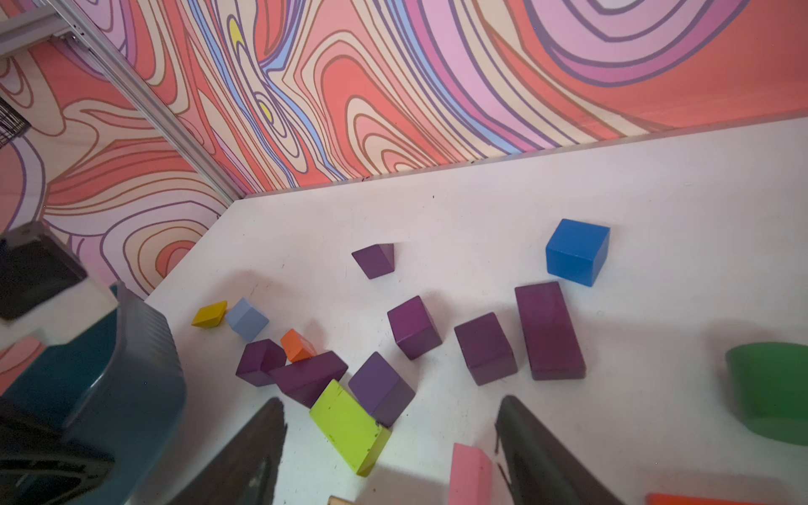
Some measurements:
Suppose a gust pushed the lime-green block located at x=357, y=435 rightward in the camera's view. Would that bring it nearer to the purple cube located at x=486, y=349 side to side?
yes
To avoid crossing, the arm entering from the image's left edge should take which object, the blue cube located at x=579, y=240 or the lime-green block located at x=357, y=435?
the lime-green block
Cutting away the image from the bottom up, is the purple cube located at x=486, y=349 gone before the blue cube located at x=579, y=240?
yes
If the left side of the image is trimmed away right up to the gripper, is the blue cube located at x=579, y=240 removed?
no
